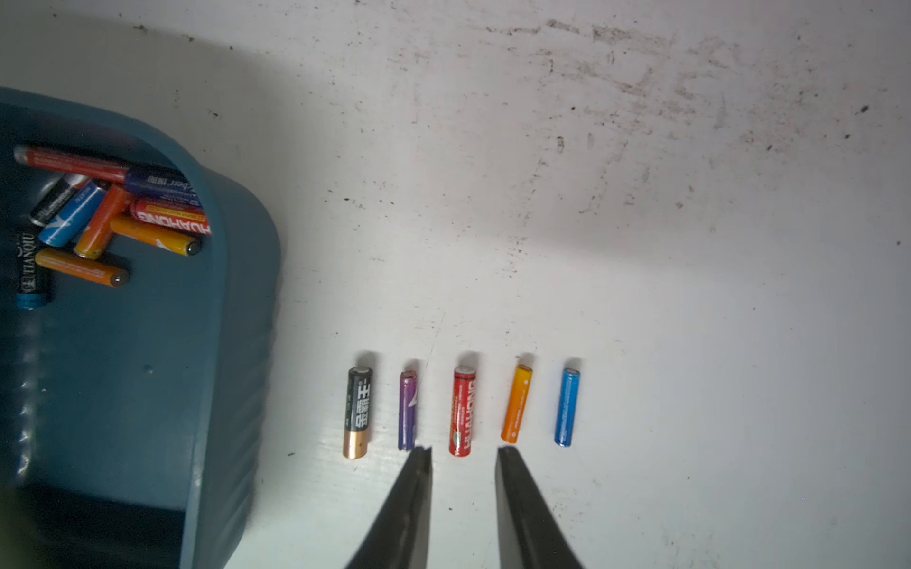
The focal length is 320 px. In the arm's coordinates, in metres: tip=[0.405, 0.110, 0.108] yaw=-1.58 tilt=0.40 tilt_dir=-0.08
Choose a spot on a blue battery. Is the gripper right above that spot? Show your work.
Blue battery: pixel (571, 374)
Spot straight below the gripper: (452, 361)
Gap right in the image ≈ 0.070 m
Gap up in the image ≈ -0.005 m
Image right, in the arm's axes = (cos(yaw), sin(yaw)) = (cos(-1.58), sin(-1.58)) = (-0.009, -1.000)
Image up, in the arm's axes = (-sin(yaw), cos(yaw)) = (1.000, -0.009)
Move = gap right × image right + gap up × image up = 0.070 × (-0.009, -1.000) + (-0.005) × (1.000, -0.009) = (-0.006, -0.070) m
Target = tip + move = (0.405, 0.110) + (-0.006, -0.070) = (0.399, 0.040) m
Length of the move = √((-0.006)² + (-0.070)²) = 0.070 m
Lined up (within 0.02 m)? 0.070 ≥ 0.02, so no
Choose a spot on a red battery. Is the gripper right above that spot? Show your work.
Red battery: pixel (463, 384)
Spot straight below the gripper: (452, 361)
Gap right in the image ≈ 0.006 m
Gap up in the image ≈ -0.009 m
Image right, in the arm's axes = (cos(yaw), sin(yaw)) = (cos(-1.58), sin(-1.58)) = (-0.009, -1.000)
Image up, in the arm's axes = (-sin(yaw), cos(yaw)) = (1.000, -0.009)
Move = gap right × image right + gap up × image up = 0.006 × (-0.009, -1.000) + (-0.009) × (1.000, -0.009) = (-0.009, -0.006) m
Target = tip + move = (0.405, 0.110) + (-0.009, -0.006) = (0.396, 0.104) m
Length of the move = √((-0.009)² + (-0.006)²) = 0.011 m
Lined up (within 0.02 m)? 0.011 < 0.02, so yes
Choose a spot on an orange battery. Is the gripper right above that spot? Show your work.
Orange battery: pixel (150, 234)
Spot straight below the gripper: (452, 361)
Gap right in the image ≈ -0.166 m
Gap up in the image ≈ 0.068 m
Image right, in the arm's axes = (cos(yaw), sin(yaw)) = (cos(-1.58), sin(-1.58)) = (-0.009, -1.000)
Image up, in the arm's axes = (-sin(yaw), cos(yaw)) = (1.000, -0.009)
Move = gap right × image right + gap up × image up = -0.166 × (-0.009, -1.000) + 0.068 × (1.000, -0.009) = (0.069, 0.165) m
Target = tip + move = (0.405, 0.110) + (0.069, 0.165) = (0.474, 0.275) m
Length of the move = √(0.069² + 0.165²) = 0.179 m
Lined up (within 0.02 m)? 0.179 ≥ 0.02, so no
